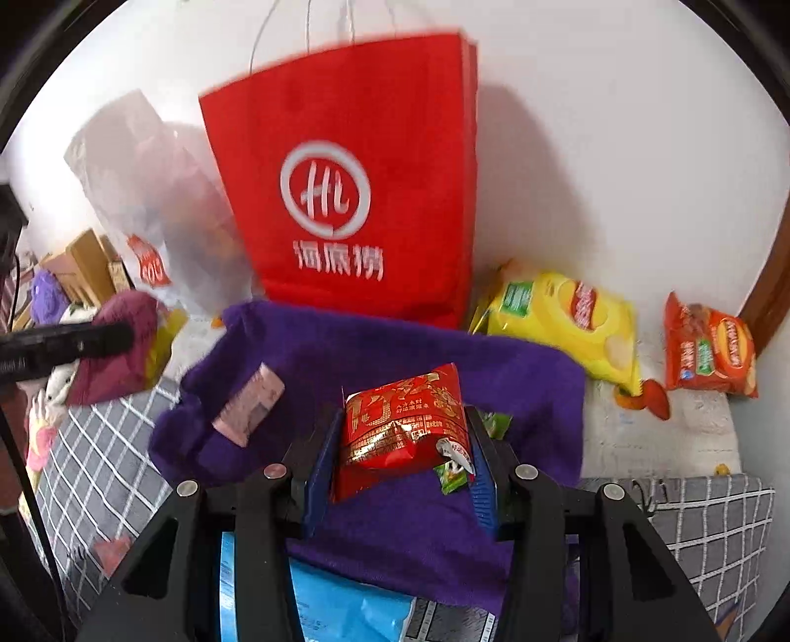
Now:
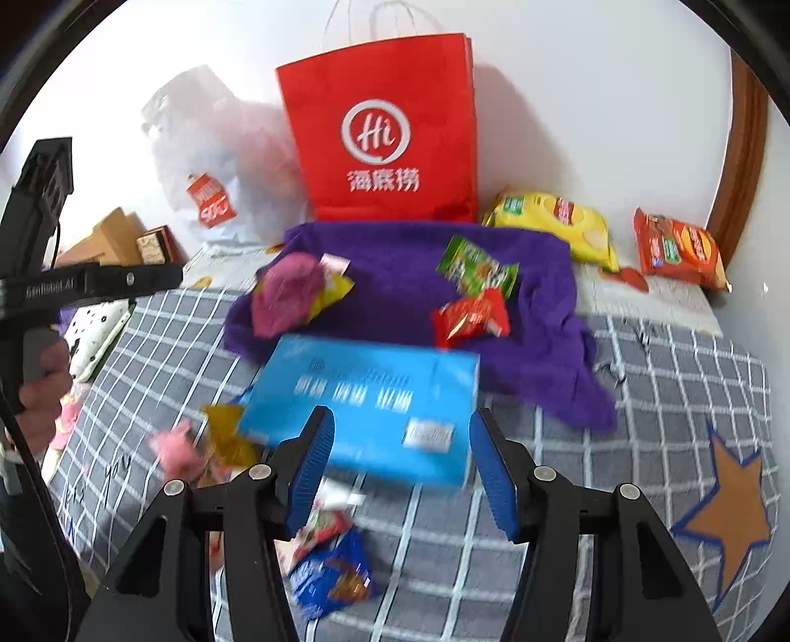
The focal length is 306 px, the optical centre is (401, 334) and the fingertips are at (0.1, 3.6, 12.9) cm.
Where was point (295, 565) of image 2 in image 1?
out of view
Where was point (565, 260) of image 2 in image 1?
[575, 399]
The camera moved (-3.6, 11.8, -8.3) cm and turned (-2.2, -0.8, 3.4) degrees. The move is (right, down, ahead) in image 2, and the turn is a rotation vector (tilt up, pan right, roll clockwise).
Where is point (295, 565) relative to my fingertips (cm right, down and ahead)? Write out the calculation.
Match in image 1: out of view, so can't triangulate
Depth by eye ≈ 14.9 cm
Right of the camera ≈ -6.9 cm
Down from the camera ≈ 15.2 cm
Offset = (right, down, depth) - fingertips = (-6.9, 15.2, 14.9) - (0.1, 3.6, 12.9) = (-7.0, 11.6, 2.0) cm
Is that point where the fingertips would close? no
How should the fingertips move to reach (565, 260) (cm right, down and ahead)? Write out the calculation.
Match in image 1: (575, 399)
Lens distortion: too large to triangulate
Depth by eye ≈ 28.6 cm
Right of the camera ≈ 17.5 cm
Down from the camera ≈ -7.9 cm
Offset = (right, down, depth) - fingertips = (17.5, -7.9, 28.6) - (0.1, 3.6, 12.9) = (17.4, -11.5, 15.7) cm
Is that point where the fingertips would close? no
